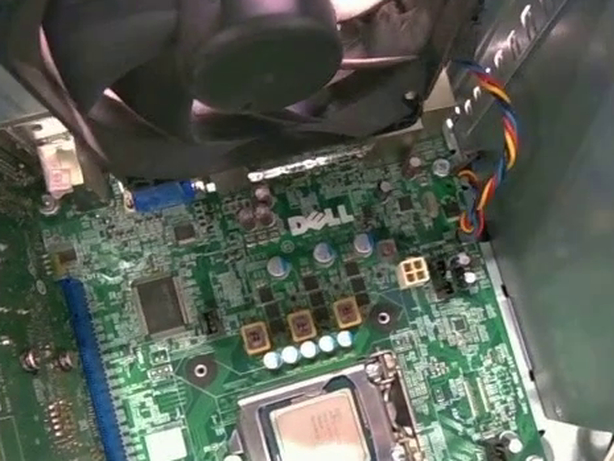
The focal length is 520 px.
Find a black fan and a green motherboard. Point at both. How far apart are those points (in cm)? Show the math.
Black fan: pixel (189, 75), depth ≈ 11.2 cm
Green motherboard: pixel (263, 321), depth ≈ 20.9 cm
Difference across the image ≈ 5.7 cm
Depth difference = 20.9 − 11.2 = 9.7 cm
Straight-line distance = √(difference across the image² + depth difference²) = √(5.7² + 9.7²) = 11.3 cm
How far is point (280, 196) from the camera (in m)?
0.216
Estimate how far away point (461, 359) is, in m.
0.219
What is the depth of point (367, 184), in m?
0.223
